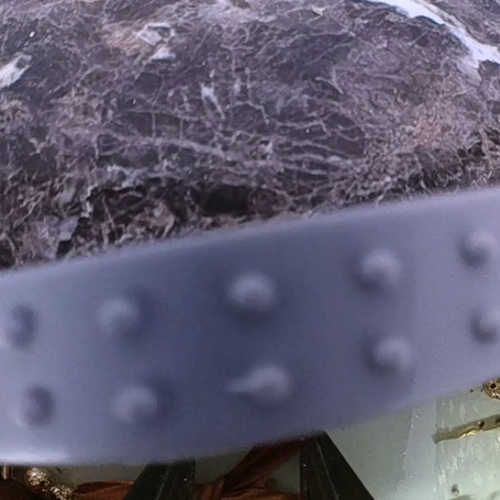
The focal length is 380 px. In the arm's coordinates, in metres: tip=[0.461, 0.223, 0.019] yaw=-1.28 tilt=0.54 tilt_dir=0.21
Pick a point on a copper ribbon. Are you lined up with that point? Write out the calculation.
Copper ribbon: pixel (245, 489)
Going straight down, the gripper lands at: (247, 447)
Error right in the picture ~ -0.001 m
Error up in the picture ~ -0.014 m
Picture right, in the arm's axes = (cos(yaw), sin(yaw)) = (cos(-1.28), sin(-1.28)) = (0.287, -0.958)
Picture up, in the arm's axes = (-sin(yaw), cos(yaw)) = (0.958, 0.287)
Move = error right * picture right + error up * picture up = -0.001 * (0.287, -0.958) + (-0.014) * (0.958, 0.287) = (-0.014, -0.003) m
Goal = tip + move = (0.461, 0.223) + (-0.014, -0.003) = (0.447, 0.220) m
Distance to move = sqrt((-0.014)**2 + (-0.003)**2) = 0.014 m
Lined up (within 0.02 m)? 0.014 < 0.02, so yes
